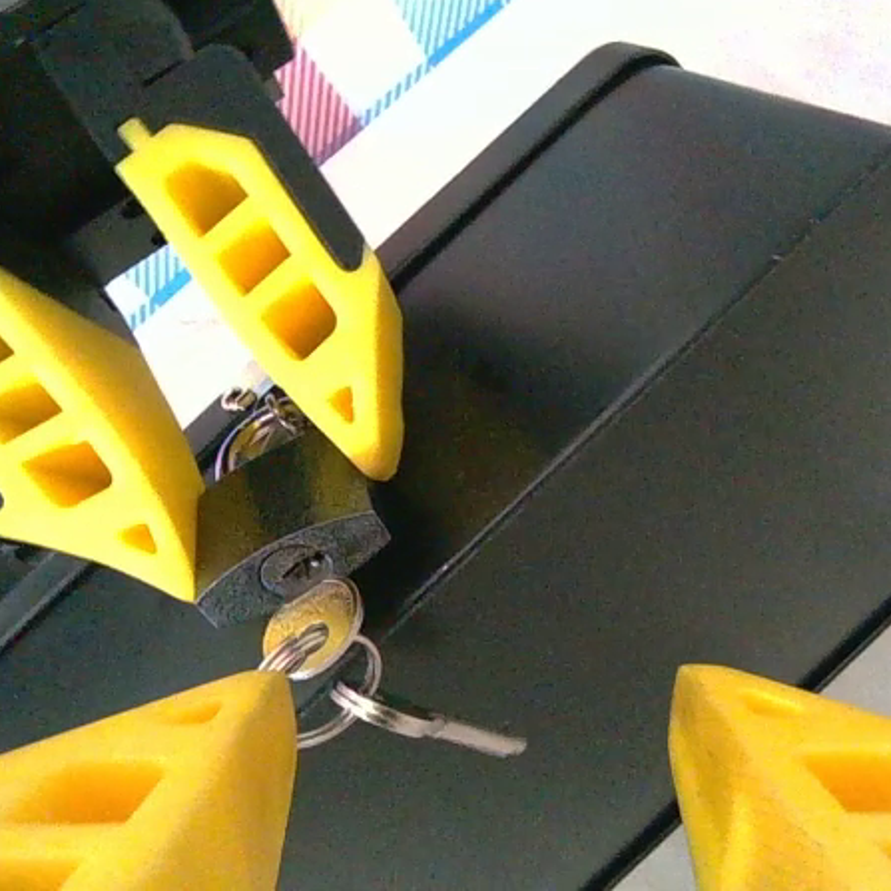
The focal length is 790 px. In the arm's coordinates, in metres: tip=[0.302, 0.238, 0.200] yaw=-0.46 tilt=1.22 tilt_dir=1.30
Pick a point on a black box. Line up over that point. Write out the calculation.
Black box: at (698, 371)
Going straight down, the gripper lands: below the image
Offset right in the image ≈ 0.032 m
Offset up in the image ≈ 0.061 m
Image right, in the arm's axes = (cos(yaw), sin(yaw)) = (cos(-0.46), sin(-0.46)) = (0.896, -0.444)
Image up, in the arm's axes = (-sin(yaw), cos(yaw)) = (0.444, 0.896)
Move = offset right × image right + offset up × image up = 0.032 × (0.896, -0.444) + 0.061 × (0.444, 0.896) = (0.056, 0.040) m
Goal = tip + move = (0.302, 0.238) + (0.056, 0.040) = (0.358, 0.278) m
Distance to move = √(0.056² + 0.040²) = 0.069 m
Lined up before the move (within 0.02 m)? 0.069 ≥ 0.02, so no
